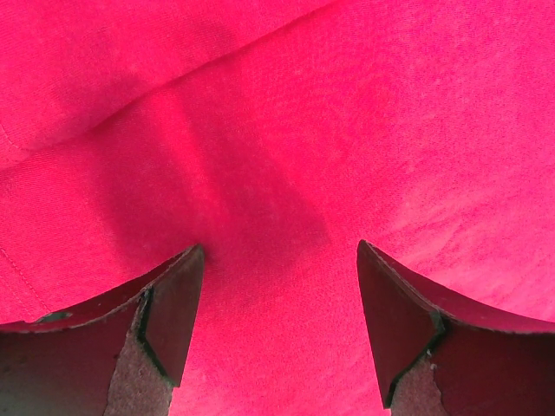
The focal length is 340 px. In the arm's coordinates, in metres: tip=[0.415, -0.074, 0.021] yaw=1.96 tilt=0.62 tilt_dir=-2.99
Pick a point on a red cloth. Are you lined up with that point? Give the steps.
Red cloth: pixel (270, 133)
Where the gripper would land if lowered straight down: (275, 244)
Gap right in the picture ~ -0.002 m
Gap up in the picture ~ 0.050 m
Picture right, in the arm's axes = (cos(yaw), sin(yaw)) = (cos(1.96), sin(1.96)) = (-0.379, 0.925)
Picture up, in the arm's axes = (-sin(yaw), cos(yaw)) = (-0.925, -0.379)
Move = gap right * picture right + gap up * picture up = -0.002 * (-0.379, 0.925) + 0.050 * (-0.925, -0.379) = (-0.045, -0.021) m
New position = tip + move = (0.415, -0.074) + (-0.045, -0.021) = (0.370, -0.095) m
Distance to move = sqrt((-0.045)**2 + (-0.021)**2) = 0.050 m
Lined up (within 0.02 m)? 0.050 >= 0.02, so no
